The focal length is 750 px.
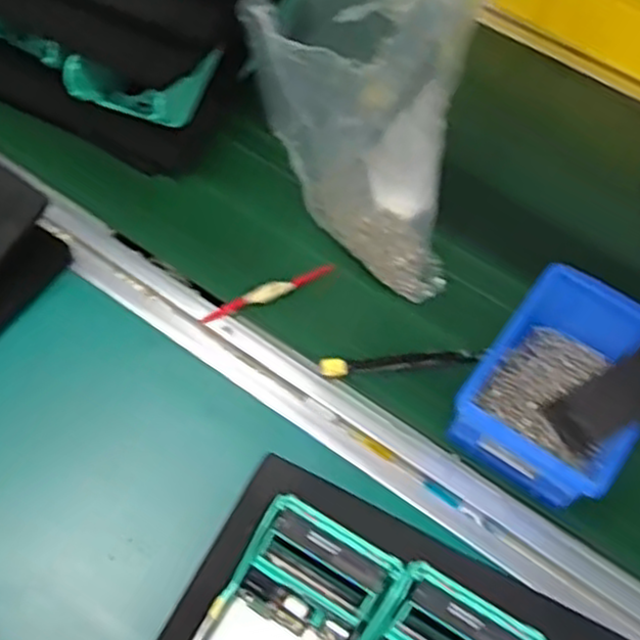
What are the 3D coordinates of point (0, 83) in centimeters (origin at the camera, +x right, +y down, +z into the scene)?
(-25.0, -18.4, 57.7)

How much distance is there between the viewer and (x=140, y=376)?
1.860 ft

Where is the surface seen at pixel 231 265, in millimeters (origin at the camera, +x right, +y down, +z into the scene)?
(-87, -52, 723)

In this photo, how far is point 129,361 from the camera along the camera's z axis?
56.3 centimetres

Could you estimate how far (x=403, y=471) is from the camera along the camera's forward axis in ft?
1.685

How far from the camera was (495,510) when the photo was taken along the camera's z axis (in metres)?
0.490

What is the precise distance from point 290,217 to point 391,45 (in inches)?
10.15

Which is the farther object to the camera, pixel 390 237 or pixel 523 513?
pixel 390 237

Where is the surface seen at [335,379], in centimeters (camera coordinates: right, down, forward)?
(0.9, 4.2, 52.7)

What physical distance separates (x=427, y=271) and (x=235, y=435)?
0.626 ft

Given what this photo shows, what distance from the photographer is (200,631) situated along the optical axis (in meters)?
0.388

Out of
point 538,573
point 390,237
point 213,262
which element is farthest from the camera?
point 213,262

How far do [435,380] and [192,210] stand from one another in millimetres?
298

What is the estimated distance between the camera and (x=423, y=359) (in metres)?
0.535

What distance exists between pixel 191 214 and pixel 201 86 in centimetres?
14.0

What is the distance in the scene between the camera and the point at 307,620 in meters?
0.396

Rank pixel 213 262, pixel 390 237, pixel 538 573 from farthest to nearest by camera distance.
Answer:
pixel 213 262
pixel 390 237
pixel 538 573

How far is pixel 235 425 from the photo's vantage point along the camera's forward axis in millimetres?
575

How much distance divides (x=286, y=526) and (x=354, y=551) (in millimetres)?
37

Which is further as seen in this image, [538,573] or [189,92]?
[189,92]

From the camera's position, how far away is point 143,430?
0.566m

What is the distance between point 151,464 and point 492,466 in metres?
0.250
